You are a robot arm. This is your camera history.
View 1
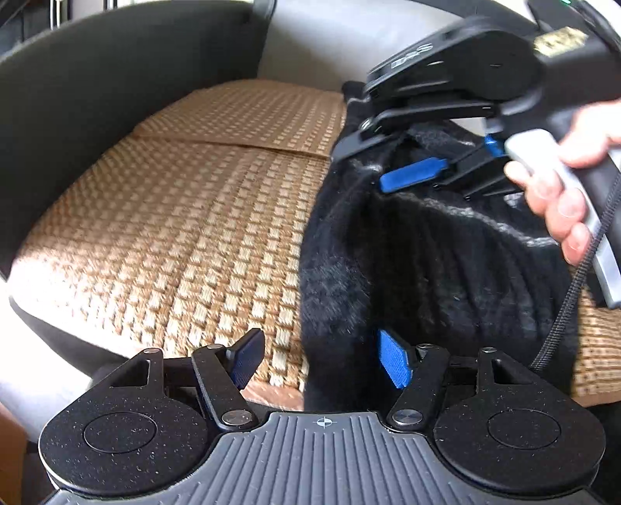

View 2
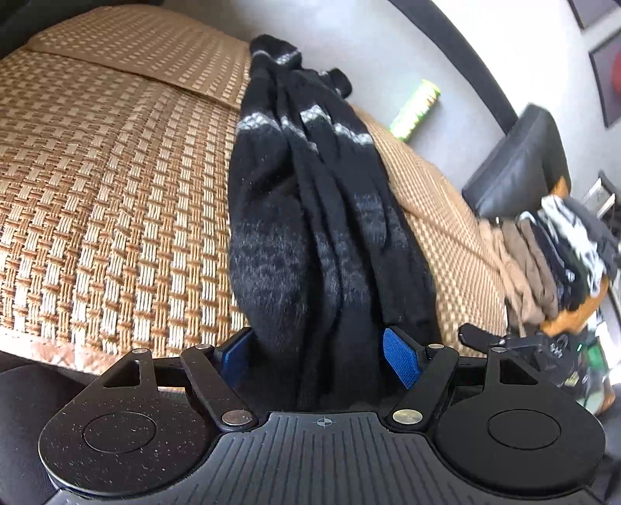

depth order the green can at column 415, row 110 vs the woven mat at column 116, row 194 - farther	green can
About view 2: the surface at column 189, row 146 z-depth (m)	0.203
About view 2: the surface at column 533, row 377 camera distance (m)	0.064
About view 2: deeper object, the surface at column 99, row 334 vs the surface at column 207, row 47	surface at column 207, row 47
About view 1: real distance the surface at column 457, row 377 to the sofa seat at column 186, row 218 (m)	0.212
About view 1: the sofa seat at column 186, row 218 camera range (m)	0.212
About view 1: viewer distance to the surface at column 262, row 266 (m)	0.193
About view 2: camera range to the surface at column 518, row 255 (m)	0.637
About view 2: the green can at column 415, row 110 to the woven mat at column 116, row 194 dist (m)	0.824
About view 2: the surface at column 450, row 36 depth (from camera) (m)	0.598
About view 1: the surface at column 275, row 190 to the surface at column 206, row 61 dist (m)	0.532
